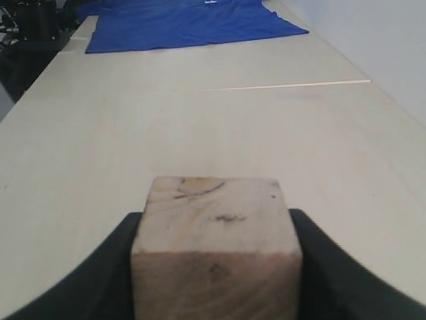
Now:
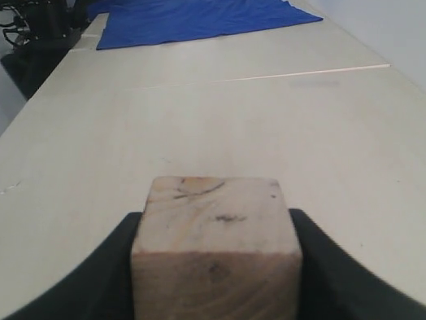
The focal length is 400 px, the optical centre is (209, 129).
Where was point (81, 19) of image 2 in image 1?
[70, 20]
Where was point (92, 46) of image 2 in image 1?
[81, 49]
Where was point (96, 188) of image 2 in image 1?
[84, 194]
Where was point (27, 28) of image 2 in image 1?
[16, 28]
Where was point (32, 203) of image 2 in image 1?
[20, 208]
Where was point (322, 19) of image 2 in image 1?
[308, 31]
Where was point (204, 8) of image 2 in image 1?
[194, 15]
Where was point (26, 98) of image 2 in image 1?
[13, 100]
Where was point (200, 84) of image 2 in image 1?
[188, 92]
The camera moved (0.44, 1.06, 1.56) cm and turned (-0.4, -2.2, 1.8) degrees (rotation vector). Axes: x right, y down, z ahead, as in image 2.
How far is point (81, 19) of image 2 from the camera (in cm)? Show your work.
Same point in image 1: (70, 20)
Lens distortion: small
With the camera's turn undone = (70, 20) rotated by (0.4, 2.2, -1.8) degrees = (83, 23)
Disparity in y = 23 - 19 = 4 px, too small to triangulate
Depth: about 135.7 cm
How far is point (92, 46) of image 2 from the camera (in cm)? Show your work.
Same point in image 1: (81, 49)
Lens distortion: small
With the camera's turn undone = (81, 49) rotated by (0.4, 2.2, -1.8) degrees = (95, 51)
Disparity in y = 51 - 46 = 5 px, too small to triangulate
Depth: about 105.5 cm
